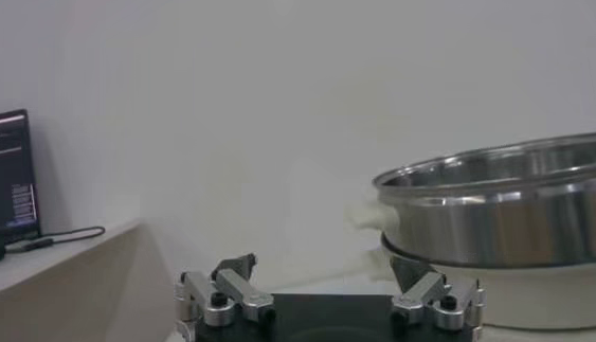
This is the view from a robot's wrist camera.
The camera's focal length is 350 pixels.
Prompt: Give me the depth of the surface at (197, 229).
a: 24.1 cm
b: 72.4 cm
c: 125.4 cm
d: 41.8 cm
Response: b

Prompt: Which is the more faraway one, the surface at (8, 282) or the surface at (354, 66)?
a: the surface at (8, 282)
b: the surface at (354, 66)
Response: b

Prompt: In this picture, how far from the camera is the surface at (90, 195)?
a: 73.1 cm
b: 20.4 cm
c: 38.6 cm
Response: a

